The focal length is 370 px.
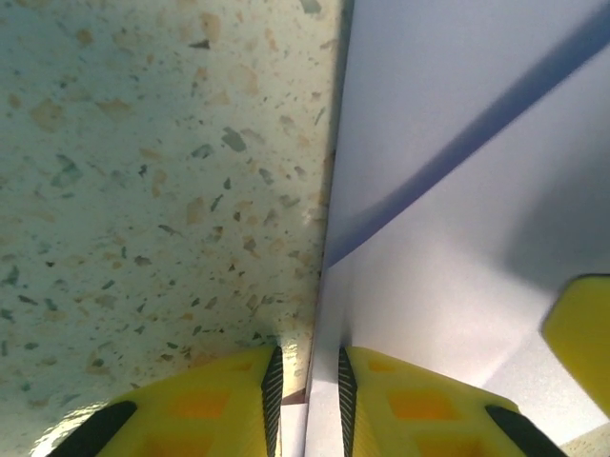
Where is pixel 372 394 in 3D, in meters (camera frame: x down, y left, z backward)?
(0.030, -0.012, -0.066)

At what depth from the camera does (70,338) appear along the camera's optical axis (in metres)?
0.068

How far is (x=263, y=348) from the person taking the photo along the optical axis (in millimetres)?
85

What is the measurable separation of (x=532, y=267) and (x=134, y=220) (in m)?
0.107

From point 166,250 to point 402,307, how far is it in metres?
0.063

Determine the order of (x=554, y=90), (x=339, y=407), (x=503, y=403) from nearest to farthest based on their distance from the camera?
(x=503, y=403) < (x=554, y=90) < (x=339, y=407)

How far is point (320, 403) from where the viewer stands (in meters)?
0.106

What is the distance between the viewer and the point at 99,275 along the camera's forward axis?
0.217 ft

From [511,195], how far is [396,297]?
3.9 cm

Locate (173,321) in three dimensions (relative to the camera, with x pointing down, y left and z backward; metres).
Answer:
(0.019, 0.027, -0.076)

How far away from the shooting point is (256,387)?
68mm

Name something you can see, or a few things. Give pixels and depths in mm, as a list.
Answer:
- lavender paper (457,190): 89 mm

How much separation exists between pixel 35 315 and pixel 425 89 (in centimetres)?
8.5

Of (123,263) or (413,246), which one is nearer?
(123,263)

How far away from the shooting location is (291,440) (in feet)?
0.357

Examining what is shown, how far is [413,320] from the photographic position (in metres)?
0.103

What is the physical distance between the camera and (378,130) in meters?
0.077
